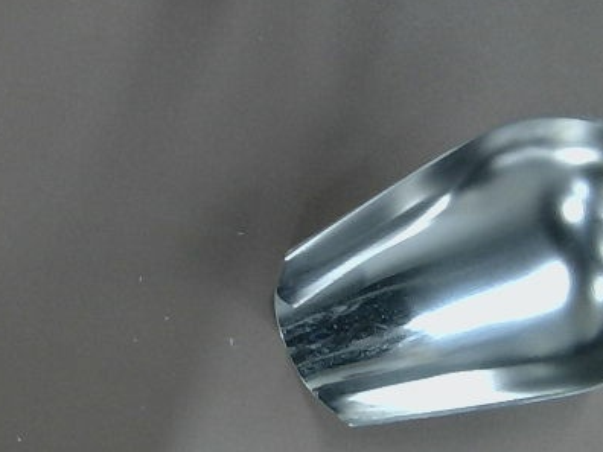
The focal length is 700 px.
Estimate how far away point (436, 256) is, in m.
0.264
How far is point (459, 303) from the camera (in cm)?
26.5
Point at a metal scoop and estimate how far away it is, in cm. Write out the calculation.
Pixel: (524, 270)
Opposite edges: (500, 128), (544, 397)
Span in pixels = √((544 − 500)² + (397 − 128)²) = 273 px
Actual span ≈ 9.7 cm
Distance = focal length × actual span ÷ span in pixels = 700 × 9.7 ÷ 273 = 24.9 cm
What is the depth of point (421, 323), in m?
0.267
